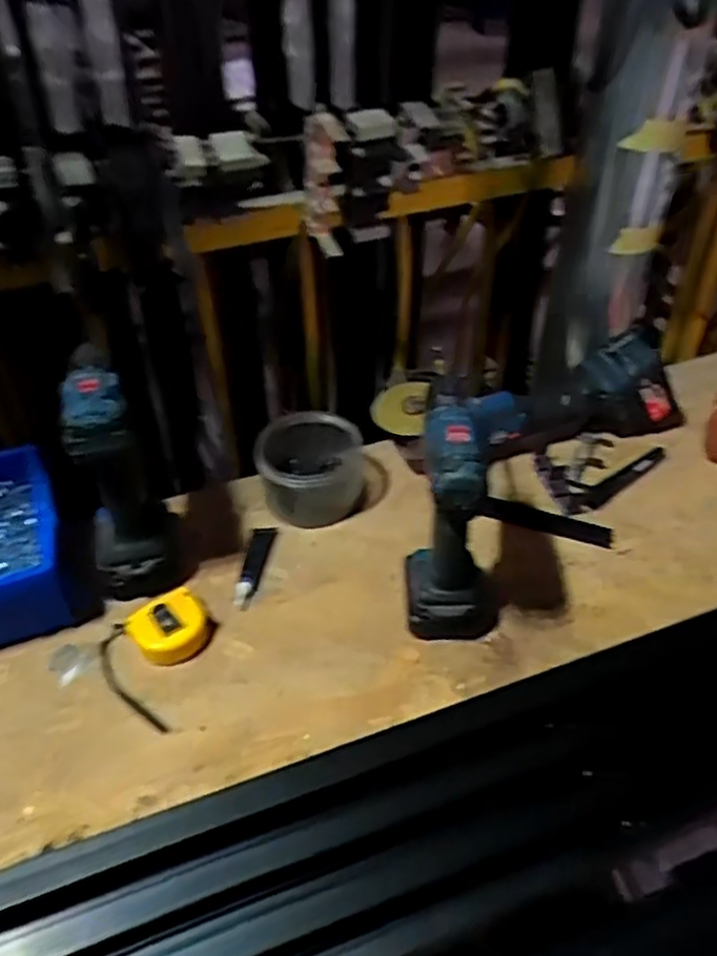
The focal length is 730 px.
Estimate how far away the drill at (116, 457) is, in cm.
69.1
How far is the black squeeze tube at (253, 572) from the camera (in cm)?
74.3
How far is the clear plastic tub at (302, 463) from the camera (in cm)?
81.0
